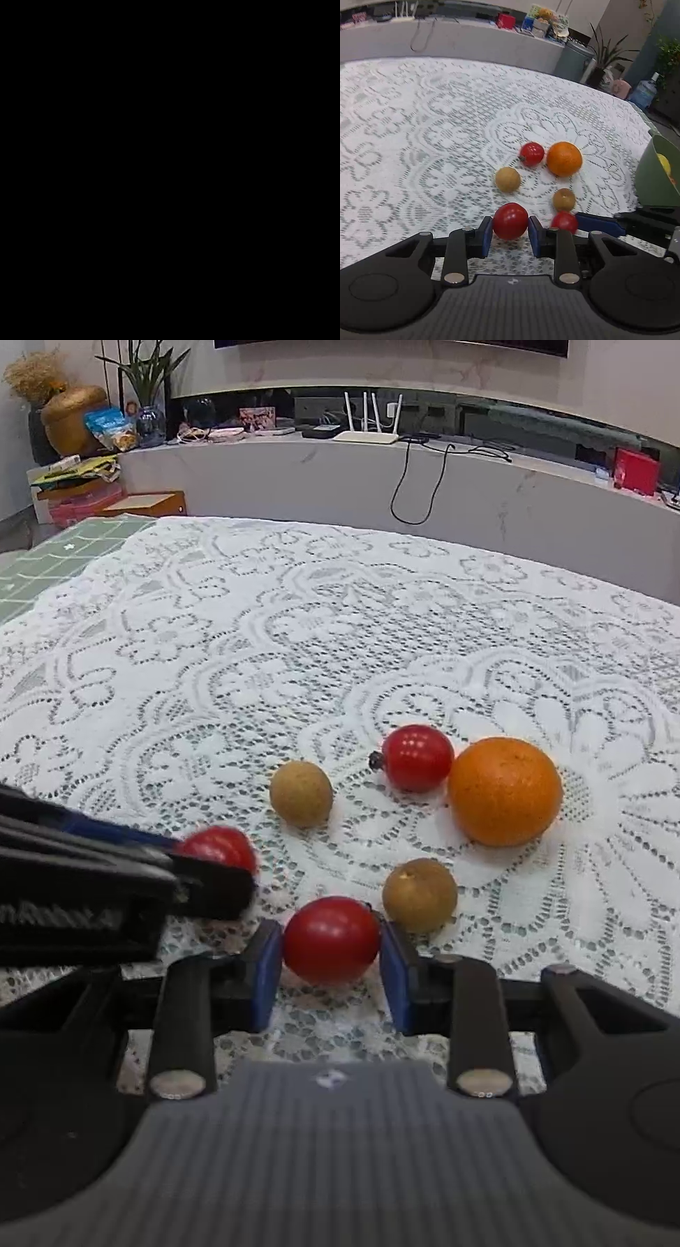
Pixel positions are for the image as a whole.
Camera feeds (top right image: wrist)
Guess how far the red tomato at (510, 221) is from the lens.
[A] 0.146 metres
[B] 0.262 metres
A

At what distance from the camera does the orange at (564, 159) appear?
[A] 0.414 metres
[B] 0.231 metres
B

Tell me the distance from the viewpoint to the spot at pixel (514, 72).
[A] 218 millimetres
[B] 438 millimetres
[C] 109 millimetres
B

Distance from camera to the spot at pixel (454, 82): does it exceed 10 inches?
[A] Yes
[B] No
A

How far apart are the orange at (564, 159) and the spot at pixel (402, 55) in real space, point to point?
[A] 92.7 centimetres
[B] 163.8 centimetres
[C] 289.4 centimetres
B

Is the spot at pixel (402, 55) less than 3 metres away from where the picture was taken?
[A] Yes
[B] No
A

